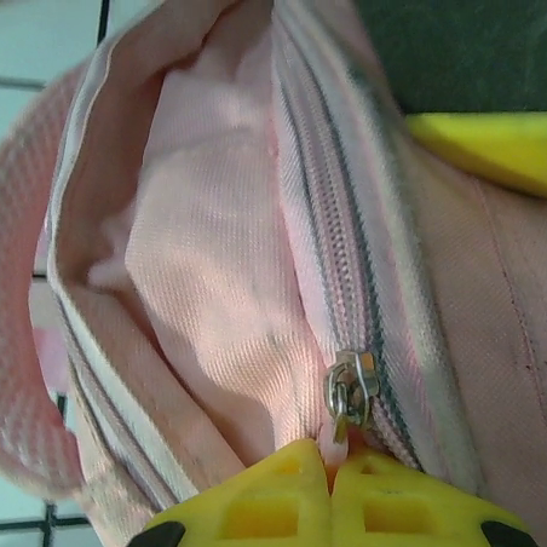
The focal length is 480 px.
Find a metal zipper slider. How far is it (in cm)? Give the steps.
Position in the image: (351, 385)
Edges: (348, 351), (355, 425)
Span in pixels = sqrt((355 - 348)**2 + (425 - 351)**2) = 74 px
True span ~ 1.3 cm
Distance = focal length * true span / span in pixels = 480 * 1.3 / 74 = 8.4 cm
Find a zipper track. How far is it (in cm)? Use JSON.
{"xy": [330, 217], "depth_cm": 9.0}
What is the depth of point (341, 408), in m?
0.08
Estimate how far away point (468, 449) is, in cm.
8.1
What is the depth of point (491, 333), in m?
0.09
